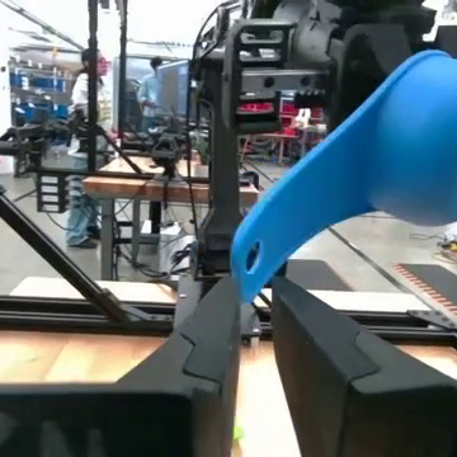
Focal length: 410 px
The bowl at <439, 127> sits 0.083 m from the gripper's fingertips.
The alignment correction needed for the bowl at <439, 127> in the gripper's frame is 0.060 m to the right and 0.039 m up.
